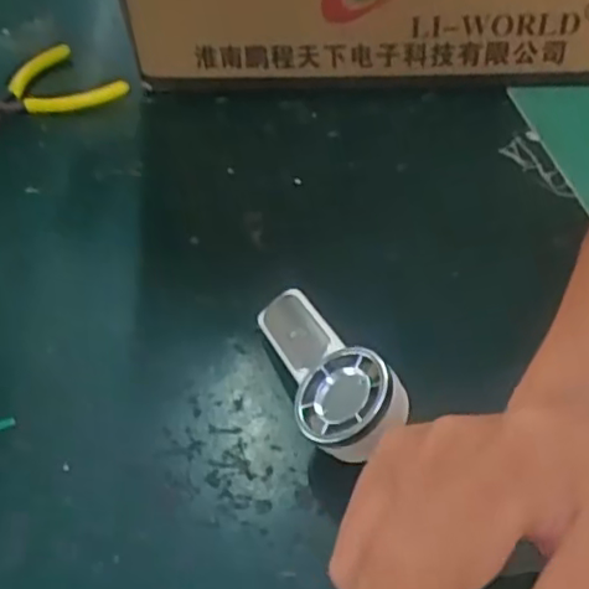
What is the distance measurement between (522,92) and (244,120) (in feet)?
0.570

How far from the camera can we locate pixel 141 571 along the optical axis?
0.261 m

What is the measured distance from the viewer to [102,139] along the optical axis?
0.470 m

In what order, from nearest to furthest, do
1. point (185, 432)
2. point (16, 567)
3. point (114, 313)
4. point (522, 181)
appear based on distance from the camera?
point (16, 567), point (185, 432), point (114, 313), point (522, 181)

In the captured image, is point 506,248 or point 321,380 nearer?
point 321,380

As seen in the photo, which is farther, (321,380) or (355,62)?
(355,62)

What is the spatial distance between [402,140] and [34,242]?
222mm

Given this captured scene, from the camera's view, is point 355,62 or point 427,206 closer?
point 427,206

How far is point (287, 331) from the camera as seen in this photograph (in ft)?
1.031

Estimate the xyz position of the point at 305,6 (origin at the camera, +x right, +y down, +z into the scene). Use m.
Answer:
(0.007, -0.174, 0.454)

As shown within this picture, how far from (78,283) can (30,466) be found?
106mm

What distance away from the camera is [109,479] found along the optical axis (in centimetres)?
29.0

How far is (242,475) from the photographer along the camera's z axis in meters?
0.289

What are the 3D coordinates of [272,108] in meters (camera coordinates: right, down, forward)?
(-0.014, -0.117, 0.471)

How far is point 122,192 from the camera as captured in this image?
16.94 inches

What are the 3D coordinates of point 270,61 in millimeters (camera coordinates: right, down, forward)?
(-15, -147, 473)

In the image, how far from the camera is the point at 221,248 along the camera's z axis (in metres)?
0.391

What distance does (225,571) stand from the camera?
0.261 metres

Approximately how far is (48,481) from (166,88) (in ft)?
0.955

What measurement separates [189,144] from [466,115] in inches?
6.75

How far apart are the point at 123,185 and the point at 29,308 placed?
4.08 inches

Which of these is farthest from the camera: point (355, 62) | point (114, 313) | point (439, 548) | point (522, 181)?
point (355, 62)

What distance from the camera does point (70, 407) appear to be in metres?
0.317
